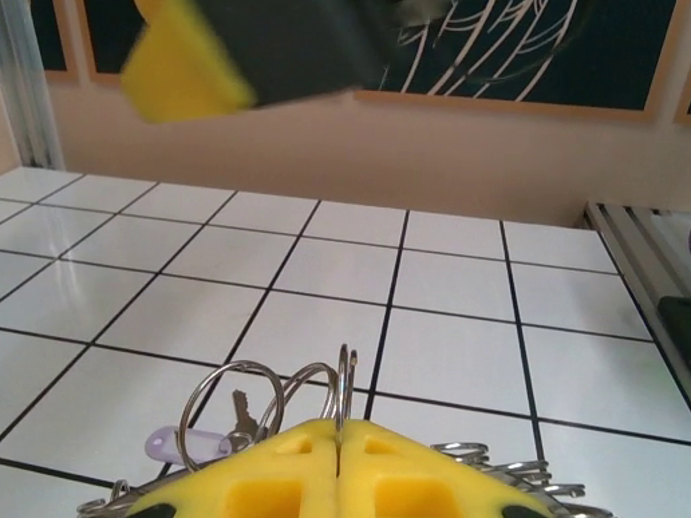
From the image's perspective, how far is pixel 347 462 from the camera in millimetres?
75

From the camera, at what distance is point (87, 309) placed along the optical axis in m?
0.403

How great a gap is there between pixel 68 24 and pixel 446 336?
0.608 m

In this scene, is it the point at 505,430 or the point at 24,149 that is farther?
the point at 24,149

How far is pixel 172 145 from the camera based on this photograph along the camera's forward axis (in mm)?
701

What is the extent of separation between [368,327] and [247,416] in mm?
122

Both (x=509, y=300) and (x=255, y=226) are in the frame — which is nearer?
(x=509, y=300)

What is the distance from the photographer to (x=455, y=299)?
43.9 centimetres

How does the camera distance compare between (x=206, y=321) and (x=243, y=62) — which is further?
(x=206, y=321)

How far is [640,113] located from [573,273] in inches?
8.89

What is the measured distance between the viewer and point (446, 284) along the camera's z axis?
1.500ft

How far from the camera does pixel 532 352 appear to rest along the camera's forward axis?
1.252 feet

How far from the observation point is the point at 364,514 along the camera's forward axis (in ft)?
0.207

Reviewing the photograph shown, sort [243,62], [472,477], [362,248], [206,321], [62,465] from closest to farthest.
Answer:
[472,477] < [243,62] < [62,465] < [206,321] < [362,248]

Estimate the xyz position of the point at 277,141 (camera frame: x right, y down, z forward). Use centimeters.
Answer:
(-8.6, -14.9, 66.7)

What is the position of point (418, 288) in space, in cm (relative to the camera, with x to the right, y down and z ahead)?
(6.2, 2.5, 45.1)

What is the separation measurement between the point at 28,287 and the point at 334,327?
10.07 inches

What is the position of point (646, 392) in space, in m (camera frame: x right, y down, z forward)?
(0.197, 0.088, 0.350)

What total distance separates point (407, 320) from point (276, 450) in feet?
1.102

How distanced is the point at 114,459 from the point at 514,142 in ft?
1.712

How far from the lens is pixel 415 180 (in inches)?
25.79

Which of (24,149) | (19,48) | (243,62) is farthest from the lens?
(24,149)

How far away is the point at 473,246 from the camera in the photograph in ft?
1.713
